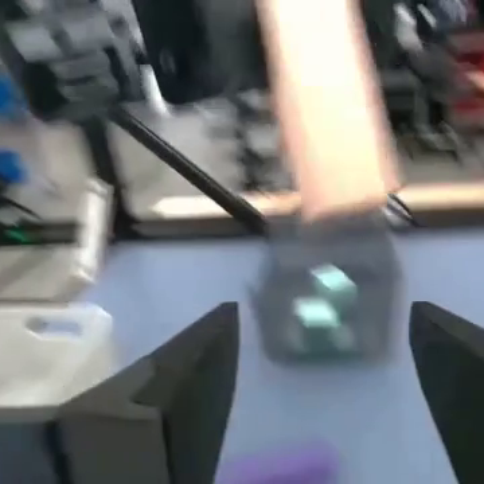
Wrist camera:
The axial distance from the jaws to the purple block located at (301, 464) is 13.0 centimetres.
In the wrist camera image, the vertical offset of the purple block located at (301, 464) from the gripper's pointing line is 19.2 centimetres down.
